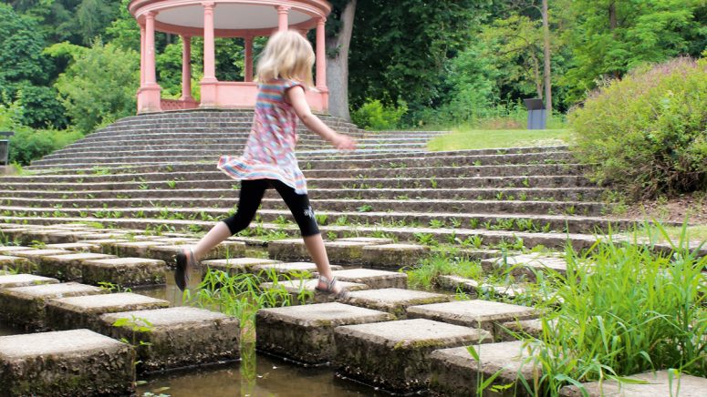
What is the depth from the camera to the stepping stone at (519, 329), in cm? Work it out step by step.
Edge pixels: (496, 332), (542, 327)
Actual size parallel to the image plane ≈ 19.6 cm
Size in the image = √((542 - 496)² + (332 - 327)²) = 46 px
Focal length ≈ 780 px
Depth = focal length · actual size / size in the image = 780 · 19.6 / 46 = 332.3 cm
